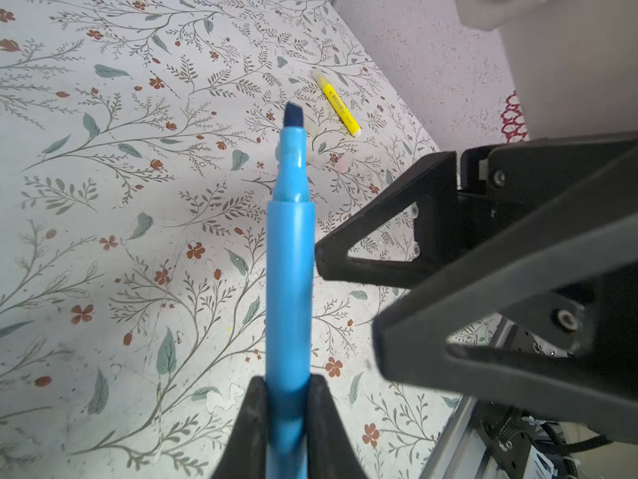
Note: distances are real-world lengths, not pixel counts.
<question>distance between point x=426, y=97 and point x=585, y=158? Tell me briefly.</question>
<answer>The straight-line distance between point x=426, y=97 and point x=585, y=158 is 62.6 cm.</answer>
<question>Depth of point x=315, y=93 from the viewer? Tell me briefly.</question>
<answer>Point x=315, y=93 is at a depth of 44.7 cm.</answer>
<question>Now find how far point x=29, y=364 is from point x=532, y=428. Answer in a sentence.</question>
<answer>Point x=29, y=364 lies at a distance from point x=532, y=428 of about 51.0 cm.</answer>
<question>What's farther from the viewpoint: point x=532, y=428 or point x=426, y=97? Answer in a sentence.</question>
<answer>Comparing how far point x=532, y=428 and point x=426, y=97 are from the camera, the farther is point x=426, y=97.</answer>
